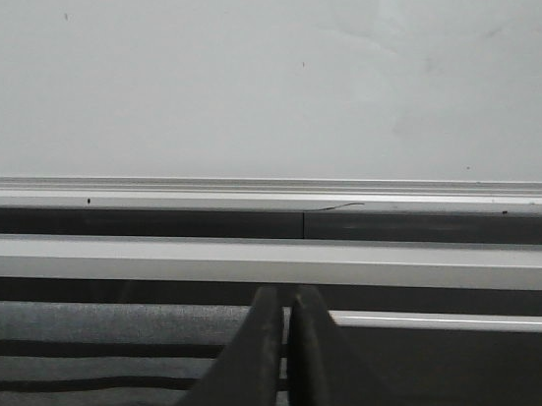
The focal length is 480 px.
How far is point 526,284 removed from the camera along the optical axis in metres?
0.28

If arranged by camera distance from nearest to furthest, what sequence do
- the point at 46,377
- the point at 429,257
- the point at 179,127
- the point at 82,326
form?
the point at 179,127, the point at 429,257, the point at 82,326, the point at 46,377

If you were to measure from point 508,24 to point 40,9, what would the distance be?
0.20 m

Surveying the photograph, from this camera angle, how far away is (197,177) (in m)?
0.26

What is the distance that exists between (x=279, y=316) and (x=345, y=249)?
19.4cm

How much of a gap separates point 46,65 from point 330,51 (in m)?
0.13

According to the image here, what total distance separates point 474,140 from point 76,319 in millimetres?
270

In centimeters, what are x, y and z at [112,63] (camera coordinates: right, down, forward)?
(-7.1, -6.3, 22.0)

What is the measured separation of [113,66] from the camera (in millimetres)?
221

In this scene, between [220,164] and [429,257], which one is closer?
[220,164]

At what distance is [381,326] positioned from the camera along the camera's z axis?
0.33 metres

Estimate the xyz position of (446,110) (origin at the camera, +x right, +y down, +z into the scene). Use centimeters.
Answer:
(8.1, -4.3, 22.2)

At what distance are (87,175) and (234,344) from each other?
200 mm

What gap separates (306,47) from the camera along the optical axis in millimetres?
209

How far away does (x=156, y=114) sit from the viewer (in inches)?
9.23

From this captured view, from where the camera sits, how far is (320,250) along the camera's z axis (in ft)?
0.94

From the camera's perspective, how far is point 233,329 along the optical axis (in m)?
0.33

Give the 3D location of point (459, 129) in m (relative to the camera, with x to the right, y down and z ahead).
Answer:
(0.090, -0.035, 0.227)

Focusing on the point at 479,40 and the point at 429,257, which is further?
the point at 429,257

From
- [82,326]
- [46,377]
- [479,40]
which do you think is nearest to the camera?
[479,40]

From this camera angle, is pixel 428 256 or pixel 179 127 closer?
pixel 179 127

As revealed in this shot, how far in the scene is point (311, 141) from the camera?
238 mm

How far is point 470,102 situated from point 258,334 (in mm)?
174
